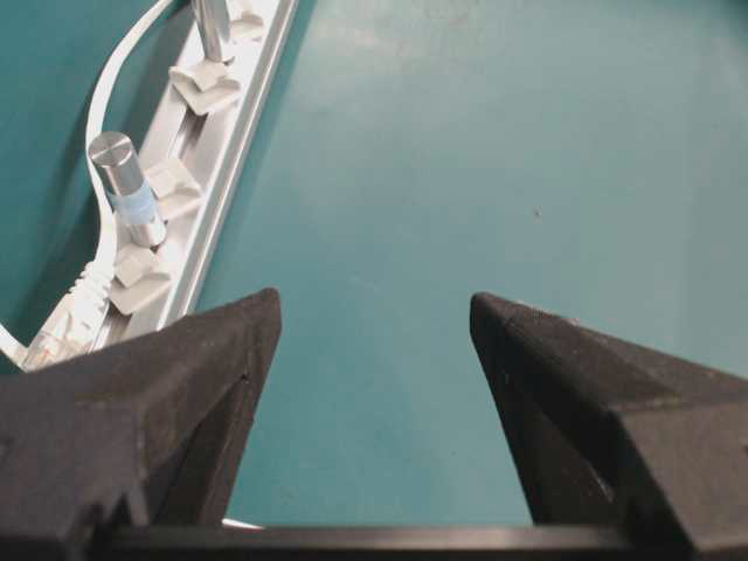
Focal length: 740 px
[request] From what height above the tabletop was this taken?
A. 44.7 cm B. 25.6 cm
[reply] B
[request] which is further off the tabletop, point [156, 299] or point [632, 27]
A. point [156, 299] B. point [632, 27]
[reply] A
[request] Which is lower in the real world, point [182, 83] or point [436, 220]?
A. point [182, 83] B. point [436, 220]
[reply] B
